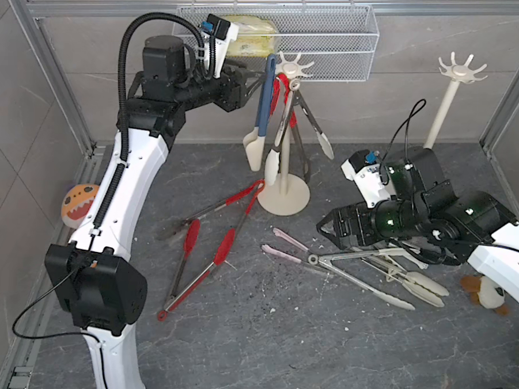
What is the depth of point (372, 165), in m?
0.67
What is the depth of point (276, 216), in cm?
106.7
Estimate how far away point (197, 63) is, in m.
0.73
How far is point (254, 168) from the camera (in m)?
0.95
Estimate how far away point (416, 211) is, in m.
0.56
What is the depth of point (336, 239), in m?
0.66
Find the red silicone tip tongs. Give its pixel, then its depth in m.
(225, 247), 0.947 m
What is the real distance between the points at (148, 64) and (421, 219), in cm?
43.4
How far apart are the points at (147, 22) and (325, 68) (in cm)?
49.9
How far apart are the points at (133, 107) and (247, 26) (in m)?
0.40
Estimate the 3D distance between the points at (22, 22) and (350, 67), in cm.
75.2
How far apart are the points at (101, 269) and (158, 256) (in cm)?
52.5
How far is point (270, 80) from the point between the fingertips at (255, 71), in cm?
3.7
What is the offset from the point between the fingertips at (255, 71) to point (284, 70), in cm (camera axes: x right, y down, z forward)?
5.4, -0.6, 2.1
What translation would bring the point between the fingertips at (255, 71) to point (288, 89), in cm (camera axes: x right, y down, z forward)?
6.2, 3.2, 0.8
